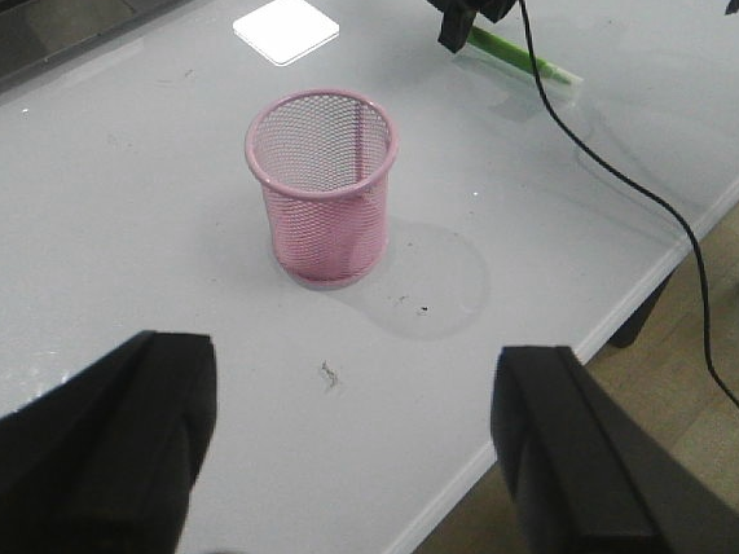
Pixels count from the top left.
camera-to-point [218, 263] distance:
17.3 inches
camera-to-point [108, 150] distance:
19.6 inches
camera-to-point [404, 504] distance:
14.0 inches
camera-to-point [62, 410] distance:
3.4 inches
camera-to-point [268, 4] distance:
23.6 inches
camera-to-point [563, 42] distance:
22.2 inches
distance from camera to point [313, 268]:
16.3 inches
